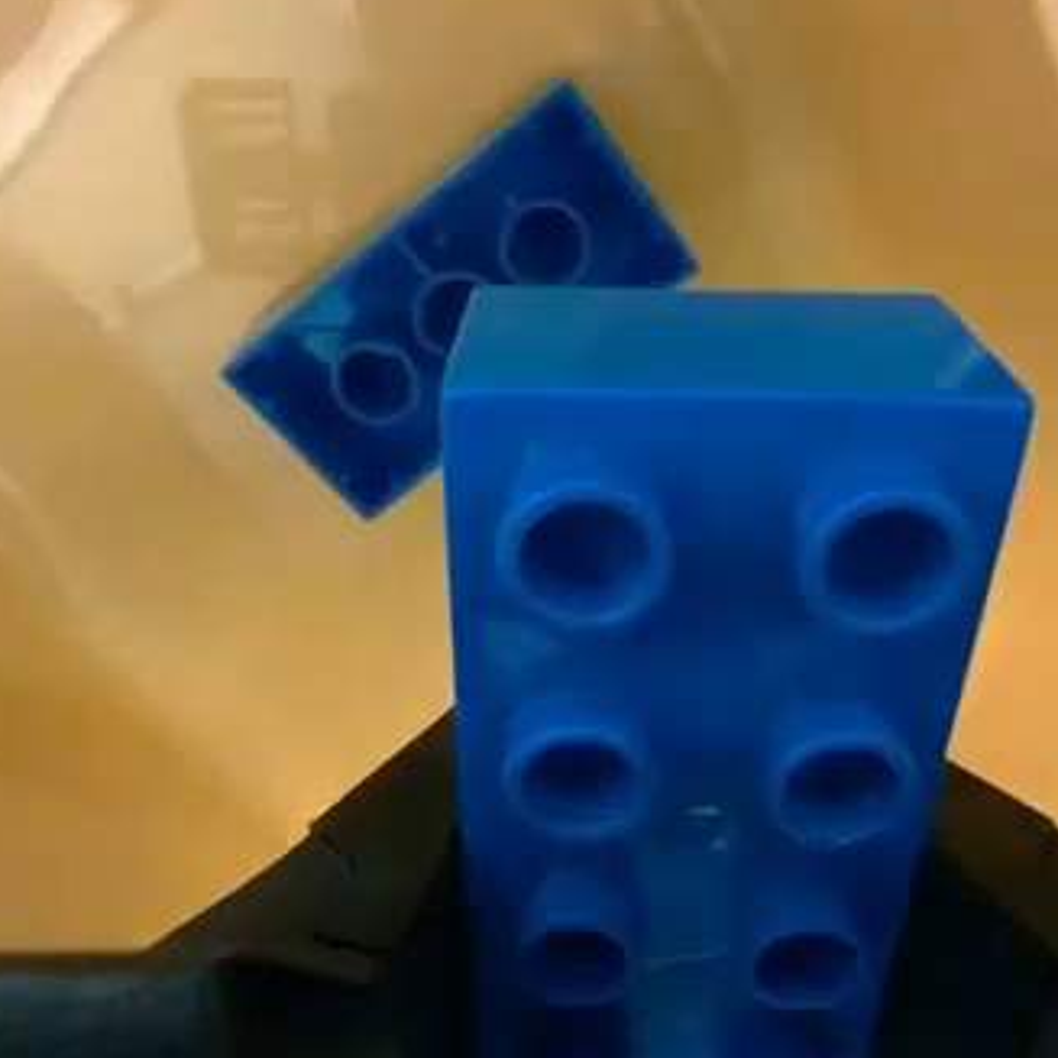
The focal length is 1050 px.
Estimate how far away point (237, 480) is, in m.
0.184
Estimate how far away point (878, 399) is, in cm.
5.6
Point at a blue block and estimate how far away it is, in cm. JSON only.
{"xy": [736, 454], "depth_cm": 5.7}
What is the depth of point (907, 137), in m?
0.145
